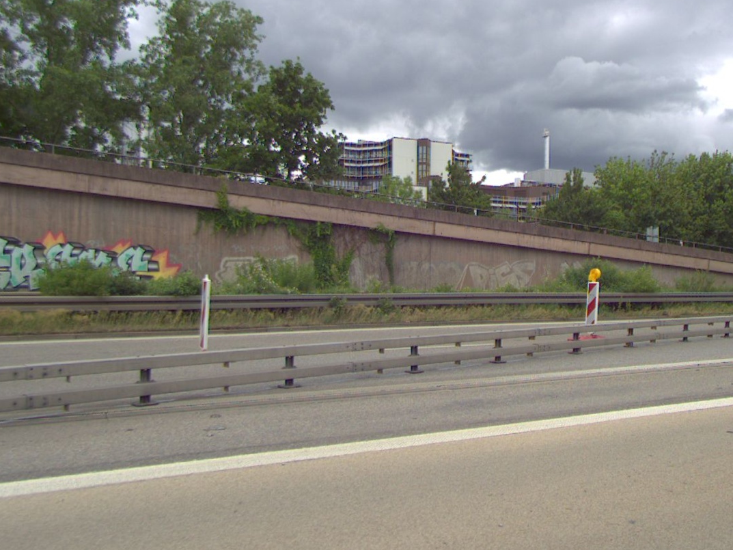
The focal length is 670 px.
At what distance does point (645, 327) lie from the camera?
16167 mm

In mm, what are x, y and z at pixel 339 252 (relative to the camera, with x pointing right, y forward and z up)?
(-1204, 30546, 990)

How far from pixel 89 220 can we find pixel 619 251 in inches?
1075

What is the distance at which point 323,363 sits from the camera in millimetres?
9002

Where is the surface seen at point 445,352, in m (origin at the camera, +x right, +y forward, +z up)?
(1.24, 10.39, -1.15)

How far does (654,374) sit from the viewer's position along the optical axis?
930 cm

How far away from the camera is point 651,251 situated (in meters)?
38.7

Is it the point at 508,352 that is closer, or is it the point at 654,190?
the point at 508,352

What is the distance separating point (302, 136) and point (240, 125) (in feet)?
16.2

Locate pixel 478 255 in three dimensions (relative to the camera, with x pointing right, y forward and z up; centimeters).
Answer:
(571, 3381, 95)

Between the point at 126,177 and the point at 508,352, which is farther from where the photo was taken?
the point at 126,177

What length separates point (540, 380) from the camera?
28.9ft

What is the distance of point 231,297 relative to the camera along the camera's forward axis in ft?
53.0

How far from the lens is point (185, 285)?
15624 mm

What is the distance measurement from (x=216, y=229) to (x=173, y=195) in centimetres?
214

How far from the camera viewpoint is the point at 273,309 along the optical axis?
660 inches

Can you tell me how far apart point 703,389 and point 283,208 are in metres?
22.7

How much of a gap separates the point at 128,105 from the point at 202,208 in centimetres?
1739

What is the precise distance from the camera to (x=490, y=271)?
34.1 metres

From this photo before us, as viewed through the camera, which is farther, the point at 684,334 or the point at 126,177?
the point at 126,177

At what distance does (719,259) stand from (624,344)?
33.5 metres

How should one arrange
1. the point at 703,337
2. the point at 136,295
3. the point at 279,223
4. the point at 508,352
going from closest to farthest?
the point at 508,352, the point at 703,337, the point at 136,295, the point at 279,223

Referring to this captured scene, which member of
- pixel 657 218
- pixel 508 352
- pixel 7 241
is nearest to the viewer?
pixel 508 352
